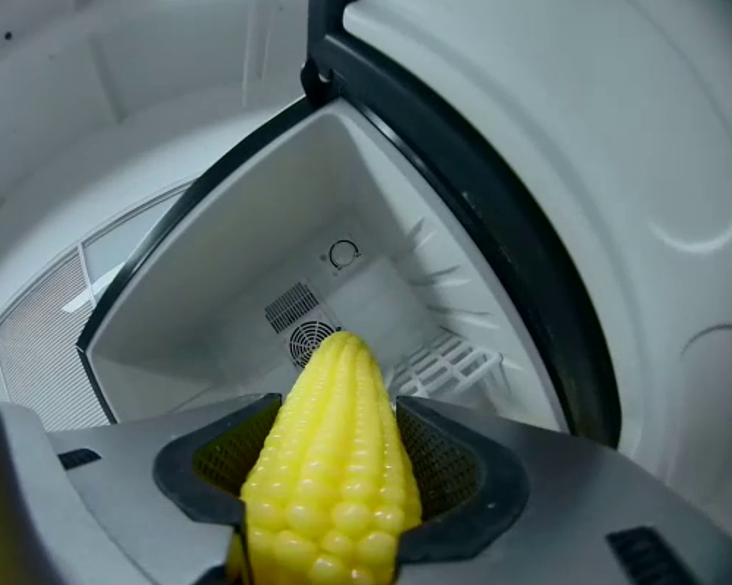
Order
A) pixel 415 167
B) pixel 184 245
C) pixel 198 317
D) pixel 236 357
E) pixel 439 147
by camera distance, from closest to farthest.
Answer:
1. pixel 439 147
2. pixel 415 167
3. pixel 184 245
4. pixel 198 317
5. pixel 236 357

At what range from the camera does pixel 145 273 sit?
0.436 feet

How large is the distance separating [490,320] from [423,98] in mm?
146

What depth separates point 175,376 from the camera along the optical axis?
23.7 centimetres

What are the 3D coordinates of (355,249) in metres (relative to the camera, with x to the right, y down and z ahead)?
(-0.015, -0.065, 0.335)

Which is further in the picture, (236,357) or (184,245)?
(236,357)

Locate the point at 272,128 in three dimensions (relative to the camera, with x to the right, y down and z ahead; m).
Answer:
(-0.067, -0.123, 0.132)

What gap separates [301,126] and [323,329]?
269 mm

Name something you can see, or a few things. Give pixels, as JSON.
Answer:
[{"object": "corn", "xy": [335, 486]}]

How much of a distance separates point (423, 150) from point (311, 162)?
108 mm

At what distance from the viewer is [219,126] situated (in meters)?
0.823

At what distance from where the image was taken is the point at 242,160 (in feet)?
0.434

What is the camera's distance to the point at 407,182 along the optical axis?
0.134m

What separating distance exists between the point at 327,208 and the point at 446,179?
0.626 feet

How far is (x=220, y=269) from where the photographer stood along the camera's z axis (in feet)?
0.706

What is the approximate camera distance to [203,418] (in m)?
0.064

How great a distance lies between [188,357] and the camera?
27.7cm

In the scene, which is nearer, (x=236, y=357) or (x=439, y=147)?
(x=439, y=147)
